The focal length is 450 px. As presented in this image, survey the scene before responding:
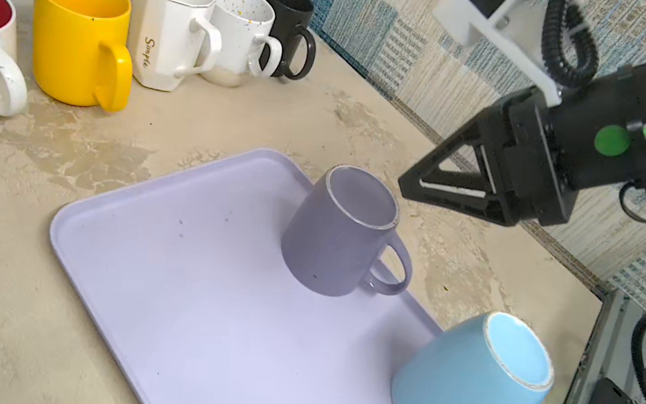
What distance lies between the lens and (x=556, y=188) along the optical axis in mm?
248

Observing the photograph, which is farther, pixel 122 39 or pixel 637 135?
pixel 122 39

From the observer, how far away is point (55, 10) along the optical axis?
0.37 metres

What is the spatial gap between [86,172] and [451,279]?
1.311ft

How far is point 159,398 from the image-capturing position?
0.969 ft

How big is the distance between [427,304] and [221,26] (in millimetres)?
370

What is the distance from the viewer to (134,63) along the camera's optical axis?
482mm

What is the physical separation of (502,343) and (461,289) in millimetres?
196

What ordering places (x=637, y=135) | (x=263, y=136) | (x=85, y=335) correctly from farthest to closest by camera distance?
(x=263, y=136)
(x=85, y=335)
(x=637, y=135)

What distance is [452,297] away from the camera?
1.672 feet

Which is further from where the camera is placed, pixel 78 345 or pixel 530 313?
pixel 530 313

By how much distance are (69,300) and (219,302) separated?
4.37 inches

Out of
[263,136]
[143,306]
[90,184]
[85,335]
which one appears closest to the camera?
[85,335]

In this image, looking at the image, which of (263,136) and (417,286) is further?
(263,136)

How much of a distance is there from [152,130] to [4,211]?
0.17 metres

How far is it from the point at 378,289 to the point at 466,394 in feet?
0.45

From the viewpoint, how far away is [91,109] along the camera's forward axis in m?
0.45

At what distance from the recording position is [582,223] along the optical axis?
2.298ft

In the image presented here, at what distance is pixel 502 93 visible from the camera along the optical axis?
72.1 cm

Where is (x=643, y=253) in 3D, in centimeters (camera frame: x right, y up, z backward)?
(44.3, -6.7, -66.4)

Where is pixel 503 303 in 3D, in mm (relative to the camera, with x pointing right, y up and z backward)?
(209, -112, -547)

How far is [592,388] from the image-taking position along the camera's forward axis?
0.51m

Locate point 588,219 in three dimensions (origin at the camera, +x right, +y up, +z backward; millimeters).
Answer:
(387, -23, -694)
